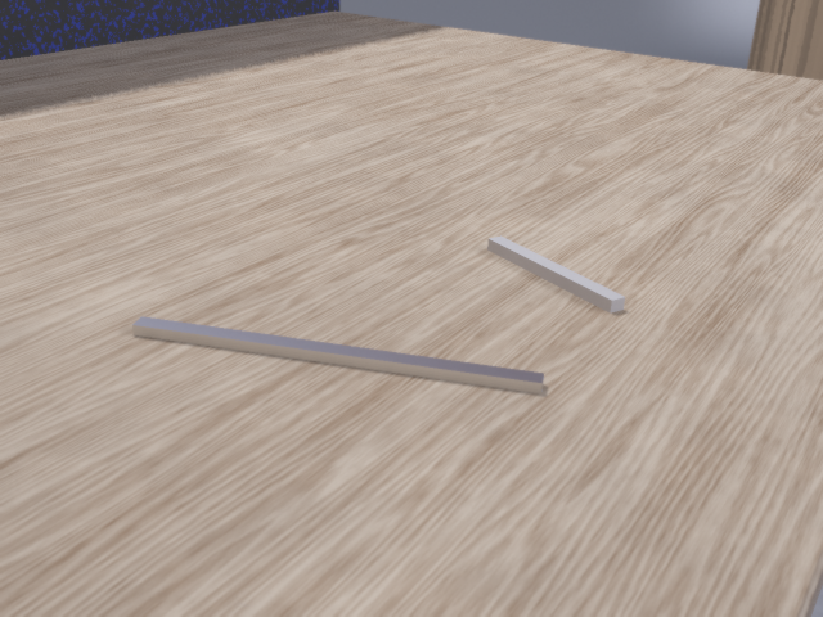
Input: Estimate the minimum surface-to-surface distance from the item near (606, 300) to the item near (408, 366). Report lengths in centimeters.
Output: 8 cm
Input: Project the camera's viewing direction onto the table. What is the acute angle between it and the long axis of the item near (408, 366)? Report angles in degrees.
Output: 80°
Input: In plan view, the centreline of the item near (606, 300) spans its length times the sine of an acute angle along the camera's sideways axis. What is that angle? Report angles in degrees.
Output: 36°
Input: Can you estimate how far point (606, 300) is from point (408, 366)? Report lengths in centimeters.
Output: 12 cm
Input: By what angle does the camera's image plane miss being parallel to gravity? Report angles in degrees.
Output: 24°
